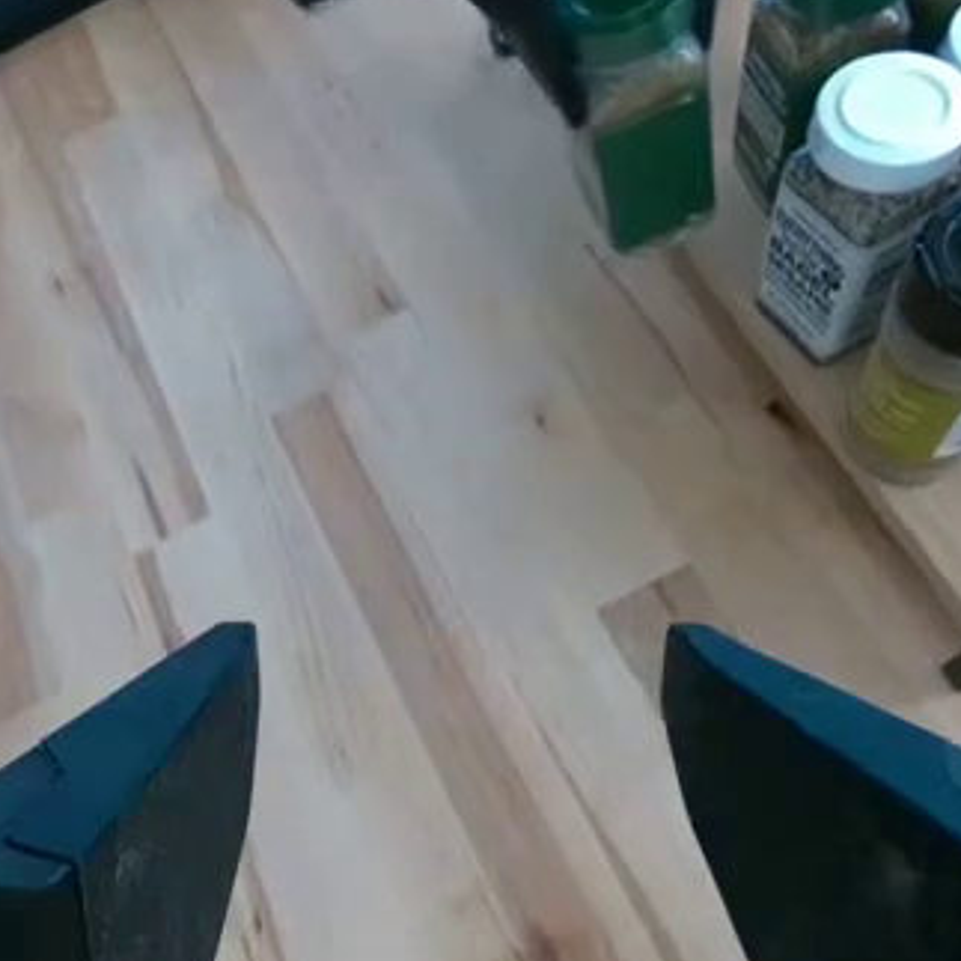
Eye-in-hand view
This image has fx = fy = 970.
To push the taller green-lidded jar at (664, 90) away from the gripper, which side of it should your hand go on, right or left, as seen from the camera? Left
After a vertical flip of this frame, where would the taller green-lidded jar appear: left or right? Right
